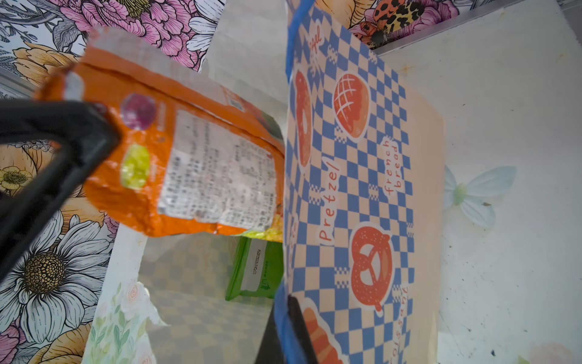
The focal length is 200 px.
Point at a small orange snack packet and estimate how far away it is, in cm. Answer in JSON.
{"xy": [191, 175], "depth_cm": 8.8}
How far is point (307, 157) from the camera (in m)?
0.119
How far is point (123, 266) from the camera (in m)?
0.625
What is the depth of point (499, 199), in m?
0.272
